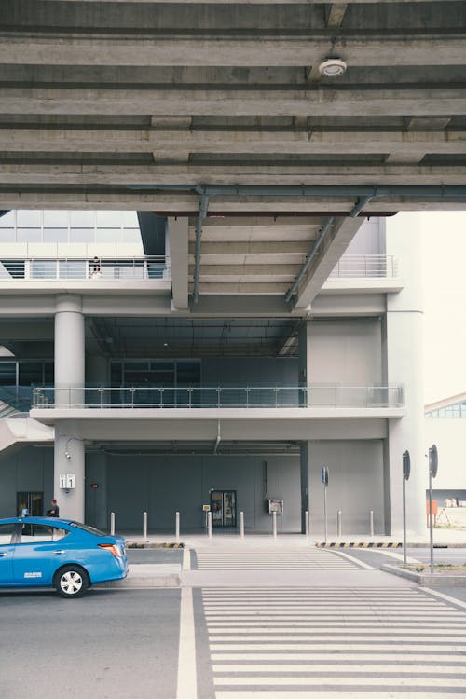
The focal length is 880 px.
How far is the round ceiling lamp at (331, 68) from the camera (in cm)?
1077.3
